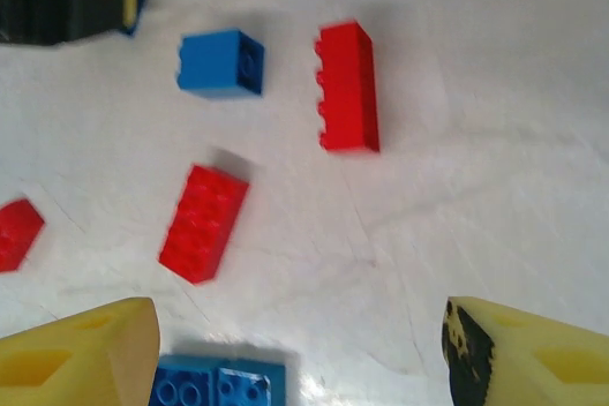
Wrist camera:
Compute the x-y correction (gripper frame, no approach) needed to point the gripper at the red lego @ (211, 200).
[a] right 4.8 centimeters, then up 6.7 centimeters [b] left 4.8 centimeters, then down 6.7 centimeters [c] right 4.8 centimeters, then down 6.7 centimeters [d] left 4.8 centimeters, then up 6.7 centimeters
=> b
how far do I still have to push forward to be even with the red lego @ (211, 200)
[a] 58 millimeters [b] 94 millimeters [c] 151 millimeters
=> c
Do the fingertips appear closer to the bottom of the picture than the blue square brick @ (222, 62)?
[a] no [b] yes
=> b
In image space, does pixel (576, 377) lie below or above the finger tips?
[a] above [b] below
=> b
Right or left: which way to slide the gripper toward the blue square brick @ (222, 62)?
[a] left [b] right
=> a
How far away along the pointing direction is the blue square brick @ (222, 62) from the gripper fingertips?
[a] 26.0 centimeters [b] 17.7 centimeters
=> b
